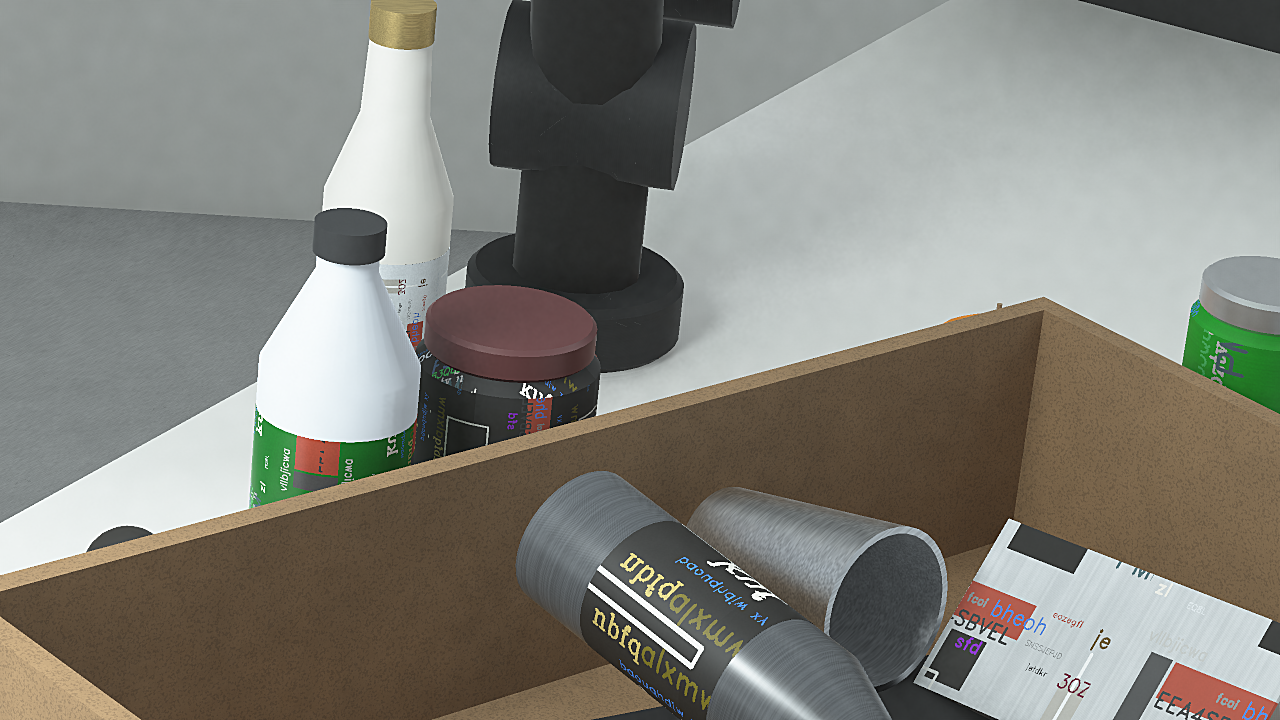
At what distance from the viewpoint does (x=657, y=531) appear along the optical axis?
66.06 inches

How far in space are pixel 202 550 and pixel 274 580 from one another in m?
0.043

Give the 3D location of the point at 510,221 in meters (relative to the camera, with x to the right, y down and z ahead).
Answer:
(-0.131, -0.140, 4.397)

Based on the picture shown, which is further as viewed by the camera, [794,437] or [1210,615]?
[794,437]

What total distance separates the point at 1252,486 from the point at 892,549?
19.8cm

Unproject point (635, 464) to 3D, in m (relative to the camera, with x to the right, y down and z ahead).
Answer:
(-0.002, 0.045, 1.850)

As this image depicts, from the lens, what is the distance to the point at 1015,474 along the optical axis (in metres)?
2.026

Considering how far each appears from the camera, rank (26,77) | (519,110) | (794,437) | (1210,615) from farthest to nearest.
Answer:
(26,77) > (519,110) > (794,437) > (1210,615)

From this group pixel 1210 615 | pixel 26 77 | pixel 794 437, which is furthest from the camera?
pixel 26 77

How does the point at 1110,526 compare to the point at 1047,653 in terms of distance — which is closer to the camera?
the point at 1047,653

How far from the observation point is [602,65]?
210.7 centimetres

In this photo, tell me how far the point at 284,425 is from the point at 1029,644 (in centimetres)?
31.9

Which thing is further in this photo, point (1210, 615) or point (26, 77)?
point (26, 77)

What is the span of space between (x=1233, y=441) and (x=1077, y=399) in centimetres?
9.5

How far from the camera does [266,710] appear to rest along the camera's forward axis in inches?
69.21

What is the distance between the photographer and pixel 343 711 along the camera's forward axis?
1788 millimetres

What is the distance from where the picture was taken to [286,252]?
4.298m

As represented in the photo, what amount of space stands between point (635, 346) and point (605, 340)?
1.8cm

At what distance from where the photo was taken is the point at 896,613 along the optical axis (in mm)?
1817

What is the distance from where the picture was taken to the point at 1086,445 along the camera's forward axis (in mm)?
1991

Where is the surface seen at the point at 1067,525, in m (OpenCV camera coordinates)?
(0.198, 0.077, 2.011)

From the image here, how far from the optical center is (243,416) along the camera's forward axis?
82.26 inches

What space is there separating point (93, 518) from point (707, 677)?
440 mm
